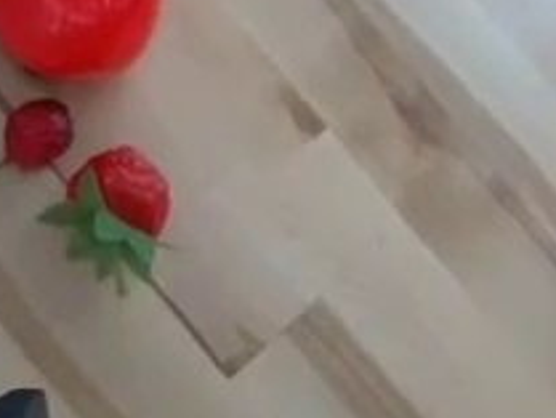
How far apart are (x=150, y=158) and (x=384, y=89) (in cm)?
9.4

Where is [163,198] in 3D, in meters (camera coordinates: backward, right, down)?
(-0.268, -0.035, -0.003)

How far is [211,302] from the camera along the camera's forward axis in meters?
0.286

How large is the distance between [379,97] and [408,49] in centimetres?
2.5

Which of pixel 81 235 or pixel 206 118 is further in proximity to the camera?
pixel 206 118

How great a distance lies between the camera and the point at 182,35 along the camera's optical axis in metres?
0.311

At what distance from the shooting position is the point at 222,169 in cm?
30.1

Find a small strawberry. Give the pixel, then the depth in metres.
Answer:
(121, 195), 0.259 metres

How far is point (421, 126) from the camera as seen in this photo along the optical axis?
0.329 meters

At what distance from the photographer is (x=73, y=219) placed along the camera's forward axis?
25.6 cm

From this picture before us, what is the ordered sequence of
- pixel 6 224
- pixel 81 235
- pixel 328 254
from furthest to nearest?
1. pixel 328 254
2. pixel 6 224
3. pixel 81 235

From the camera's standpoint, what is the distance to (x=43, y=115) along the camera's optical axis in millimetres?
270

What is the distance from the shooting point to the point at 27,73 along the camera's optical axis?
29.0 centimetres

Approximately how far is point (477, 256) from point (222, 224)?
96 mm

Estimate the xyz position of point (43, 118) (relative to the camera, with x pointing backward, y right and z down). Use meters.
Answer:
(-0.269, -0.073, -0.028)

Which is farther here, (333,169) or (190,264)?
(333,169)

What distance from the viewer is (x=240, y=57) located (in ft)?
1.034

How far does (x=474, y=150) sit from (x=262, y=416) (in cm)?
13.1
